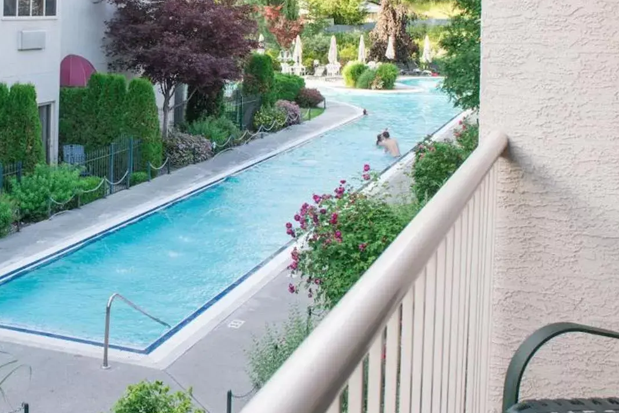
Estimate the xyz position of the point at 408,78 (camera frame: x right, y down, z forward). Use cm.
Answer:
(381, -499, 4415)

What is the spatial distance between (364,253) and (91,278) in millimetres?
6761

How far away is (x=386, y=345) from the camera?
5.55 ft

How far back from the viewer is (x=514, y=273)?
12.1 ft

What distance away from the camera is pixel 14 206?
16.8 meters

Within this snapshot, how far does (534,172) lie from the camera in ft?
12.0

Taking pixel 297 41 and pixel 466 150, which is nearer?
pixel 466 150

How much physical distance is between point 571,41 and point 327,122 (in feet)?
89.6

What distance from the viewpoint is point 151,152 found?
21608 millimetres

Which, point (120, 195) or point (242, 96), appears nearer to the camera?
point (120, 195)

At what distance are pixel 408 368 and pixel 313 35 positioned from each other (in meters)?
43.1

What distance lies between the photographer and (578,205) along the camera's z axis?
3.64m

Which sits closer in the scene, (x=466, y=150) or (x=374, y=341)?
(x=374, y=341)

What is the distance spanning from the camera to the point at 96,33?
75.9ft

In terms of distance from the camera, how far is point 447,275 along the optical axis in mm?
2276

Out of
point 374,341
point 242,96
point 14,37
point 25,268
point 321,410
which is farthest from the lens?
point 242,96

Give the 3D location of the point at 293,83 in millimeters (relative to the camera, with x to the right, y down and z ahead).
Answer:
(-467, -3554, 32454)

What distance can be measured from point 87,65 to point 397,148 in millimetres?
6933

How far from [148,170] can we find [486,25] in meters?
18.1

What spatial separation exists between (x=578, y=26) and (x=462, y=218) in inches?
50.3

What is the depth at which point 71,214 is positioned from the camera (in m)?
17.8

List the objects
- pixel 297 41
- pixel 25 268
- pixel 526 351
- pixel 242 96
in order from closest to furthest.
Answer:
1. pixel 526 351
2. pixel 25 268
3. pixel 242 96
4. pixel 297 41

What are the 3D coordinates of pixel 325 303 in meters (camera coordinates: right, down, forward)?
(0.13, 0.79, 9.29)
